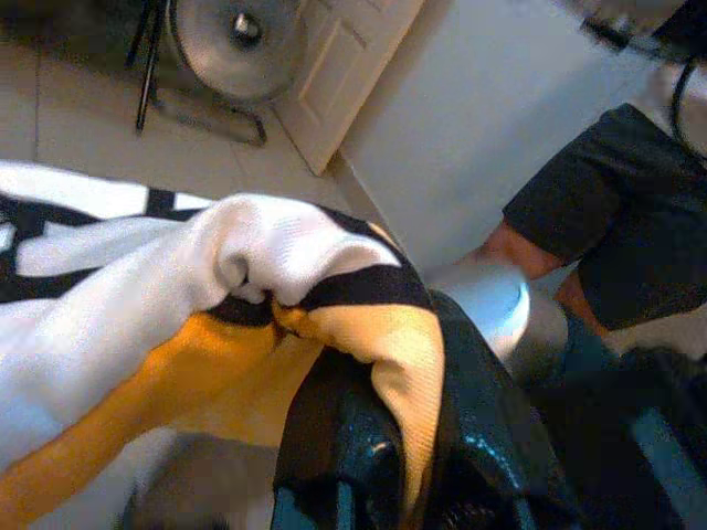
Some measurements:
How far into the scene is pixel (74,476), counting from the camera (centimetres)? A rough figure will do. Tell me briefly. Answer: Looking through the camera, pixel (74,476) is about 8 centimetres away.
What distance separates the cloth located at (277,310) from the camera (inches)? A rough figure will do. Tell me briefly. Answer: The cloth located at (277,310) appears at a camera distance of 3 inches.
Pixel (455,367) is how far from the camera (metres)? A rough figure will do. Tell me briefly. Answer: Pixel (455,367) appears at a camera distance of 0.06 metres.
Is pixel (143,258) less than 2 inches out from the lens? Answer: No
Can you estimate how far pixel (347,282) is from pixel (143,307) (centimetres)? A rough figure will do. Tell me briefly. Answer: The vector from pixel (143,307) to pixel (347,282) has a length of 3 centimetres.
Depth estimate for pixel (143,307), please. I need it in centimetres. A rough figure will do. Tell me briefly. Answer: The z-distance from the camera to pixel (143,307) is 7 centimetres.
